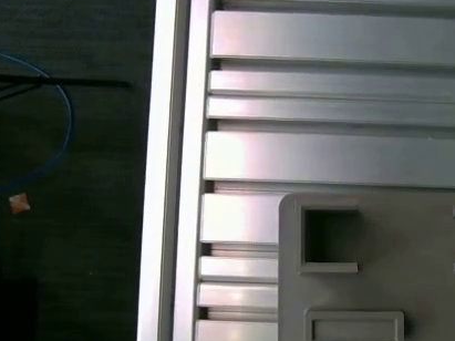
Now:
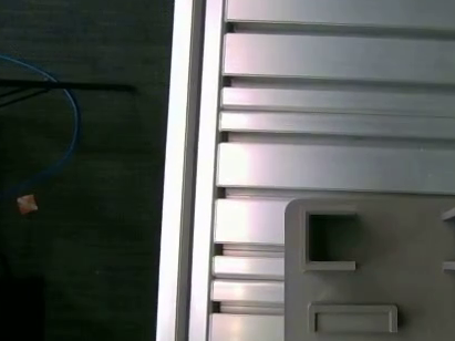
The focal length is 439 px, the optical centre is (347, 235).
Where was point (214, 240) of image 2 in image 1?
[200, 239]
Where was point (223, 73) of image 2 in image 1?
[211, 55]
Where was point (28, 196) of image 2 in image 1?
[20, 195]
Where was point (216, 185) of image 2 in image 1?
[203, 178]
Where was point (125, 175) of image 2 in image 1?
[120, 173]
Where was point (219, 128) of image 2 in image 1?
[207, 116]
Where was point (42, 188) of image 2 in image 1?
[35, 187]
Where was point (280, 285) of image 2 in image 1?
[274, 288]
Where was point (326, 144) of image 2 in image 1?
[324, 133]
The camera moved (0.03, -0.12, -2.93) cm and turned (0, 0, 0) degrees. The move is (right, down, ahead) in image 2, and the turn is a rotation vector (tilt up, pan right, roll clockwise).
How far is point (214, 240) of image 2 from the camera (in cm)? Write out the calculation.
Match in image 1: (200, 239)
Lens distortion: small
Corrected for the turn = (200, 239) rotated by (0, 0, 0) degrees = (200, 239)
Parallax in x = 200 - 214 = -14 px
Pixels from centre = 200 - 347 = -147 px
Depth = (focal length × move right - pixels from centre × move ahead) / parallax = (439 × 0.03 - (-147) × (-2.93)) / (-14) = (13.17 - 430.71) / (-14) = -417.54 / (-14) = 29.8 cm
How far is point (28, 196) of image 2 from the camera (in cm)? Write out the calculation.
Match in image 1: (20, 195)
Lens distortion: too large to triangulate
Estimated depth ≈ 117.9 cm
